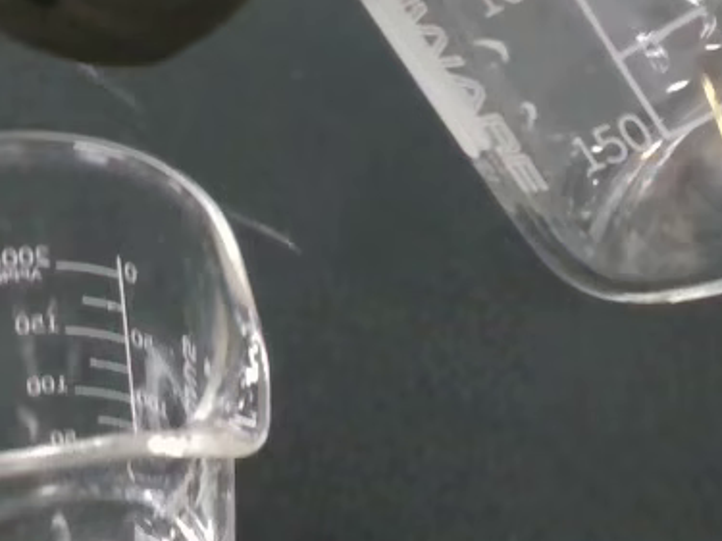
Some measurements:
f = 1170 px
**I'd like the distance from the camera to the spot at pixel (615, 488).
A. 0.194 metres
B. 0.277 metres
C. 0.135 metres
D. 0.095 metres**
B. 0.277 metres

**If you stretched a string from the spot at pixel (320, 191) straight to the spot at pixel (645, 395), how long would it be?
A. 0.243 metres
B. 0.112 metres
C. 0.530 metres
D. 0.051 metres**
B. 0.112 metres

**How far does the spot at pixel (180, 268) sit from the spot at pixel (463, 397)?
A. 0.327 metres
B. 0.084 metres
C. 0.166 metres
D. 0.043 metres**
B. 0.084 metres

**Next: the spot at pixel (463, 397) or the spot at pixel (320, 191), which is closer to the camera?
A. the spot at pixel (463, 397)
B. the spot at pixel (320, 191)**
A. the spot at pixel (463, 397)

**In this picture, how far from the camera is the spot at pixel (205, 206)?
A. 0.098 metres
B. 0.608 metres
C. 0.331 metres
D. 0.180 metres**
C. 0.331 metres

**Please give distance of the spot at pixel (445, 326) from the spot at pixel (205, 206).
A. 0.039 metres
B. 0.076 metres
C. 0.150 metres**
B. 0.076 metres

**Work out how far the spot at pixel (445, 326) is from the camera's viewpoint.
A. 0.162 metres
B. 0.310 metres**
B. 0.310 metres

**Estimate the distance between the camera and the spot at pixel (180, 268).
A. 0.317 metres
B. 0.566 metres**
A. 0.317 metres

